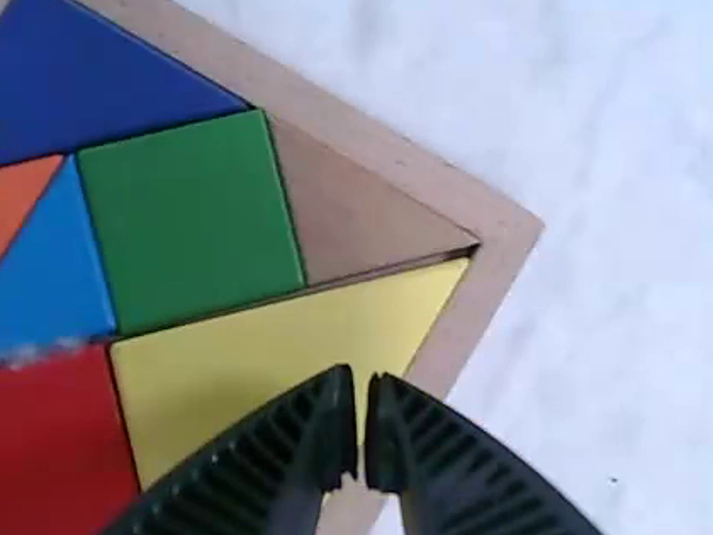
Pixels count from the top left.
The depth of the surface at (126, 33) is fifteen centimetres.
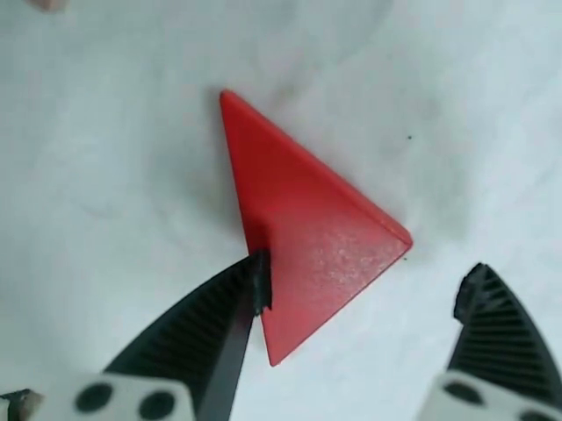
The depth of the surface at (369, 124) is eleven centimetres.
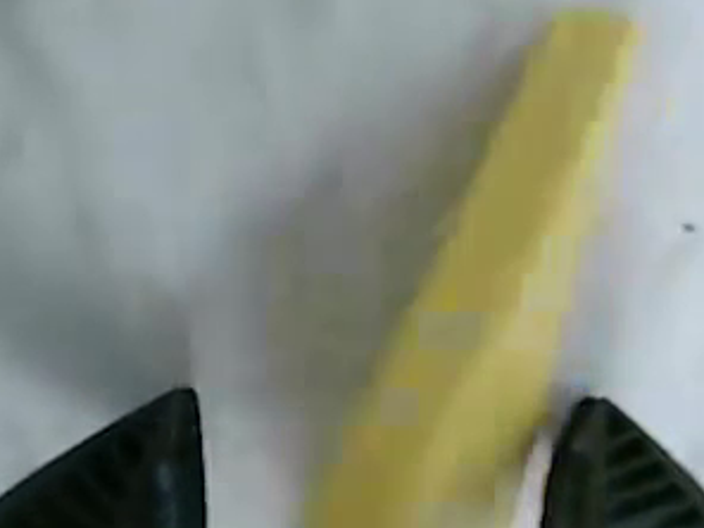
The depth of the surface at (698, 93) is twelve centimetres.
